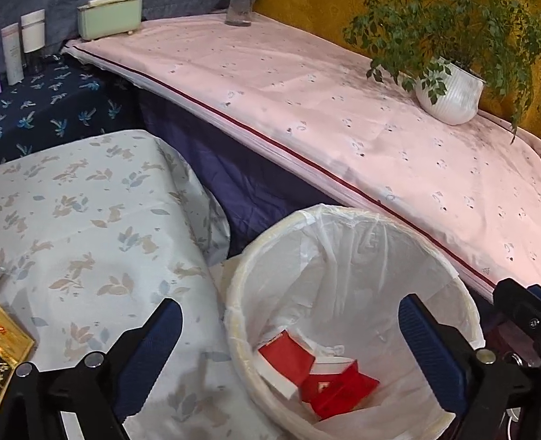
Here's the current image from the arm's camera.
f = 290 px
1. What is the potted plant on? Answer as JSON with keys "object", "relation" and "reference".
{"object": "potted plant", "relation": "on", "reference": "pink speckled surface"}
2. Which is nearer to the camera, would you say: the table at (x=101, y=212) or the spot at (x=285, y=362)?
the table
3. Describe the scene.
A round bin with a pale liner and some red wrappers in it sits between two covered surfaces, one with a floral pattern and one pink and speckled. A leafy potted plant stands on the pink surface, and a few containers are at the back left. Dark gripper fingers reach in from the bottom and right.
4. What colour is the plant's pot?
White
